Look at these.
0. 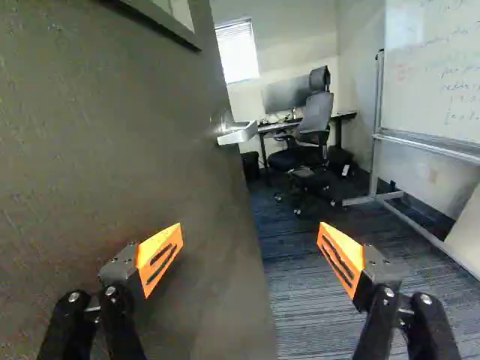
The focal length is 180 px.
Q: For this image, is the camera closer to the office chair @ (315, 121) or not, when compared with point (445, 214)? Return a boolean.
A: false
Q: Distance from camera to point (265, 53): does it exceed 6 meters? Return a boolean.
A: false
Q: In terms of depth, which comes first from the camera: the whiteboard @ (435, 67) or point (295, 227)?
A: the whiteboard @ (435, 67)
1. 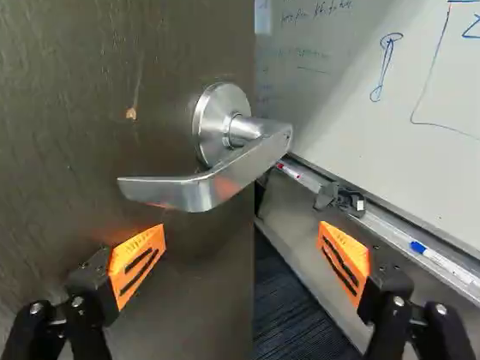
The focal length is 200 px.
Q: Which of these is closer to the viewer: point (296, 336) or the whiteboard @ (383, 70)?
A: the whiteboard @ (383, 70)
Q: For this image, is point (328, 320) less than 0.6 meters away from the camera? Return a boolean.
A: false
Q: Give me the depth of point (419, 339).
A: 0.10 meters
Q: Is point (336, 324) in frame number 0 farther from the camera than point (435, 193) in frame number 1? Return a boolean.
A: true
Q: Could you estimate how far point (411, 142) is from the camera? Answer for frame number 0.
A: 1.03 meters
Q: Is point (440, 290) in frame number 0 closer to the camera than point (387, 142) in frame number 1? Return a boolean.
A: false
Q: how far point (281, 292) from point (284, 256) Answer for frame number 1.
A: 0.21 meters
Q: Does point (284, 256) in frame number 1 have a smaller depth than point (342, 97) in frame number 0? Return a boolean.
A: true
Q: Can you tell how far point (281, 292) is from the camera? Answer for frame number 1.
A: 1.06 meters
